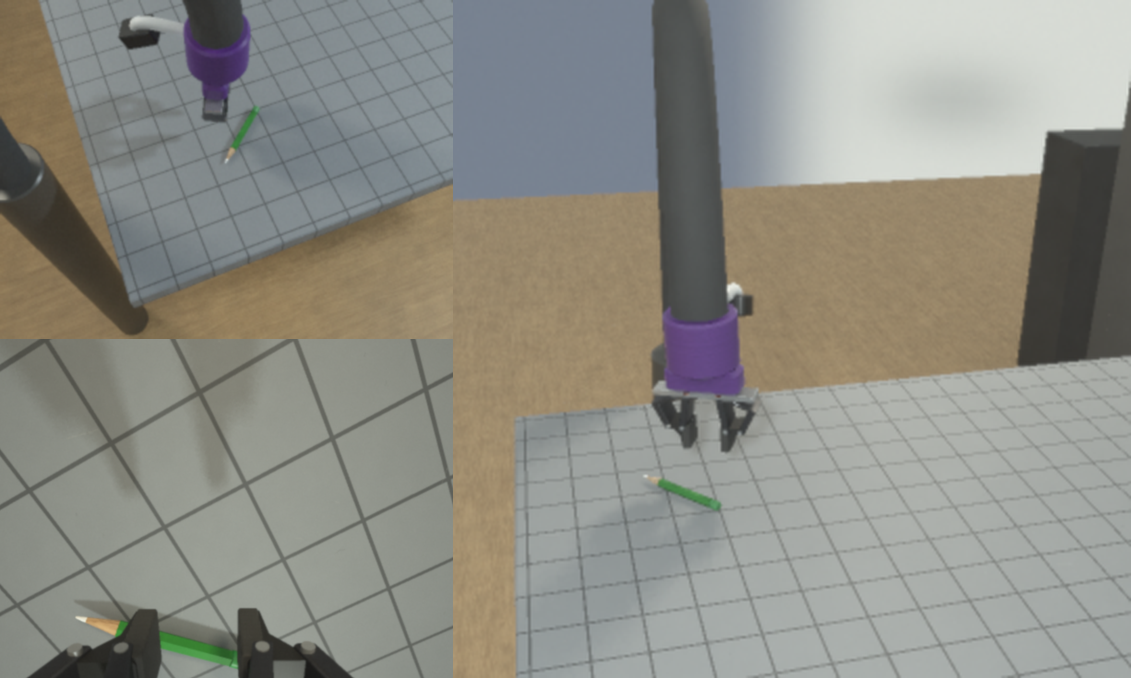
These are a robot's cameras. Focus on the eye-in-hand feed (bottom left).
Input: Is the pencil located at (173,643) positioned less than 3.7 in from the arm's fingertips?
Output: Yes.
